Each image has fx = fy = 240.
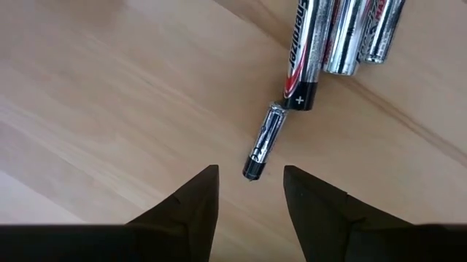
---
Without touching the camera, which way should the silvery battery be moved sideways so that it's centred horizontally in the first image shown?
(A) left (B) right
(A)
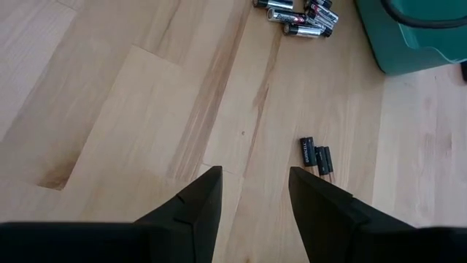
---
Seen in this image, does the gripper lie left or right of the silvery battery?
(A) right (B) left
(B)
